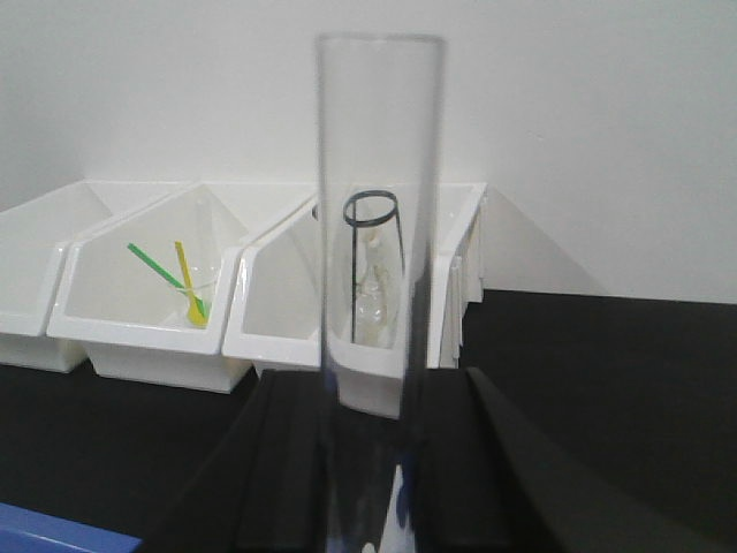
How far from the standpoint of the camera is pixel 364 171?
0.091m

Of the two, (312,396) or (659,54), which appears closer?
(312,396)

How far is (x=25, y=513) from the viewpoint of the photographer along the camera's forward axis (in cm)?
31.5

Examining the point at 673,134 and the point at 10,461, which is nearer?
the point at 10,461

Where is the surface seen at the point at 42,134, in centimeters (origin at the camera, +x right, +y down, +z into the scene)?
(-38.2, -14.9, 66.1)

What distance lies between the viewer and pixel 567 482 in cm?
7.4

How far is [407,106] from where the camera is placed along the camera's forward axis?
0.088 meters

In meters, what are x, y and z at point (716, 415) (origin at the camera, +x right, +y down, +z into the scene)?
(0.232, 0.103, 0.386)

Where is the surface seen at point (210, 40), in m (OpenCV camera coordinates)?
(-0.158, -0.217, 0.557)

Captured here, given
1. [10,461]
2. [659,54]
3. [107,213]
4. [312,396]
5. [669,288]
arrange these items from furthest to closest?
[107,213], [669,288], [659,54], [10,461], [312,396]

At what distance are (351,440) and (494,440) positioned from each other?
0.072 ft

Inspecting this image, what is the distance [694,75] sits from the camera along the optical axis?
457mm

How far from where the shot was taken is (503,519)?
73mm

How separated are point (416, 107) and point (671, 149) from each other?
469 mm

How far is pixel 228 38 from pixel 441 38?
0.209m

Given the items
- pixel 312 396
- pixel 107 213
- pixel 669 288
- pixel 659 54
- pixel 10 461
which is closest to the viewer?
pixel 312 396

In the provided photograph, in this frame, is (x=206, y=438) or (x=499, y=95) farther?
(x=499, y=95)

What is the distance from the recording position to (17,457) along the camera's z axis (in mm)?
409

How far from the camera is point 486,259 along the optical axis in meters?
0.571

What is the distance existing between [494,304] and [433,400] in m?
0.473

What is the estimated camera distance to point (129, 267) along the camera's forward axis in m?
0.525

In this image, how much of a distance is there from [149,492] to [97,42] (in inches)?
18.17

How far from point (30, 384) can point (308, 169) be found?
31.9cm
